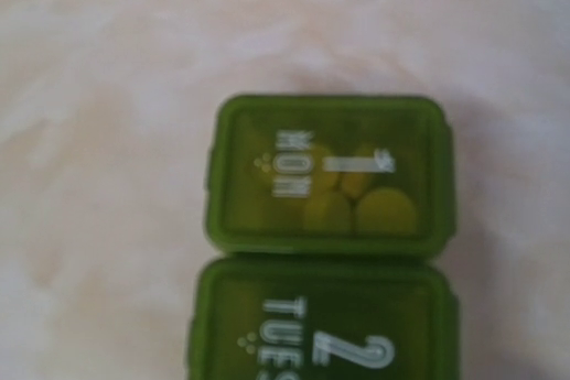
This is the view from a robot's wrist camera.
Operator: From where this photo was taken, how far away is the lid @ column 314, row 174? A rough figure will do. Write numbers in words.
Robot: nine centimetres
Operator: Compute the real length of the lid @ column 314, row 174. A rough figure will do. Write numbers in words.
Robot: four centimetres
